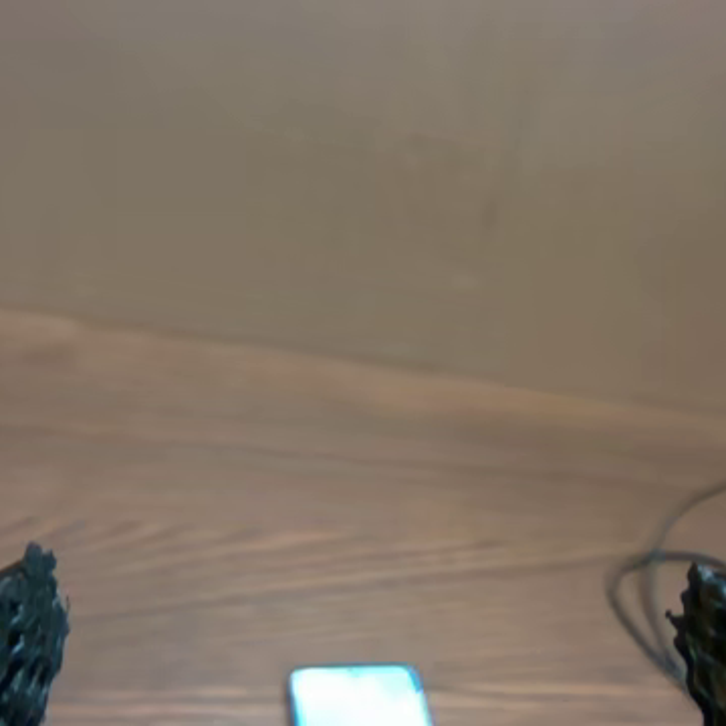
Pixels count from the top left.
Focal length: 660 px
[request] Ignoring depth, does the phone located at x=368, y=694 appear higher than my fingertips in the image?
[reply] no
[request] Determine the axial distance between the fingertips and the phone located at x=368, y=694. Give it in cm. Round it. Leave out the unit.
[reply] 18
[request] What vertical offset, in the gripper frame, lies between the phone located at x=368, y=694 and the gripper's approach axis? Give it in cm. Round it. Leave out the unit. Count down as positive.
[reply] 26
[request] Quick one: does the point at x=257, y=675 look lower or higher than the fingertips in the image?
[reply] lower
